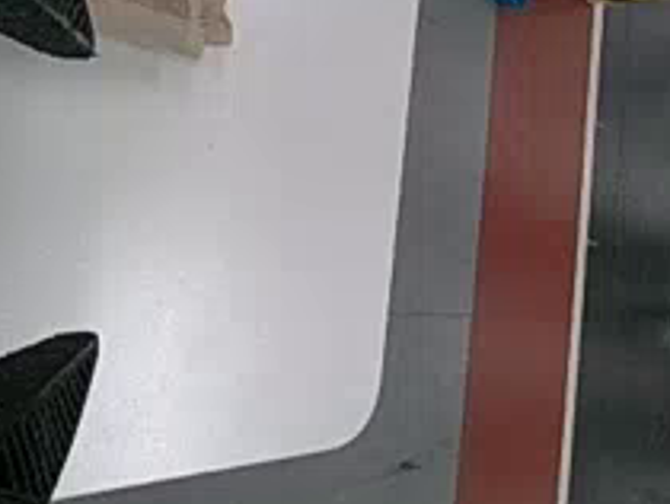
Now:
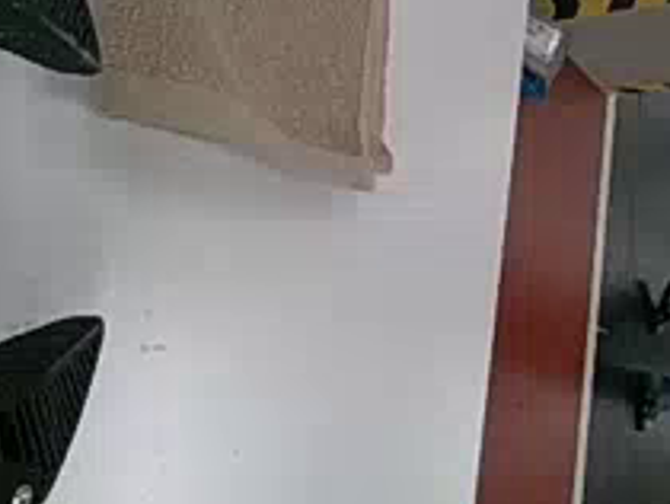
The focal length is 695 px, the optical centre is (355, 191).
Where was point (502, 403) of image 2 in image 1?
[490, 314]
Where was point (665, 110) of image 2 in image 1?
[657, 20]
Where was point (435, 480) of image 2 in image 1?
[336, 316]
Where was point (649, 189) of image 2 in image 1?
[640, 102]
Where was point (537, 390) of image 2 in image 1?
[526, 301]
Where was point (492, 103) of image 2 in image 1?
out of view
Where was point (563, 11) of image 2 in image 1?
out of view
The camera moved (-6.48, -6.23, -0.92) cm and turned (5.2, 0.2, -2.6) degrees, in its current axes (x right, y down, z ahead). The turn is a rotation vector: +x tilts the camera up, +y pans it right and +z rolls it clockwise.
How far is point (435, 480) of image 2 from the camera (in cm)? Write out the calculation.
In image 1: (336, 316)
Lens distortion: small
Corrected for the turn = (336, 316) rotated by (-5.2, -0.2, 2.6) degrees = (326, 381)
Disparity in x = 326 - 435 = -109 px
Pixels from centre = 326 - 355 = -29 px
Depth = (focal length * move right - pixels from centre * move ahead) / disparity = (695 * (-6.48) - (-29) * (-0.92)) / (-109) = (-4503.6 - 26.68) / (-109) = -4530.28 / (-109) = 41.6 cm
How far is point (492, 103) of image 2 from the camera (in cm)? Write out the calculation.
In image 1: out of view, so can't triangulate
Depth ~ 47.6 cm
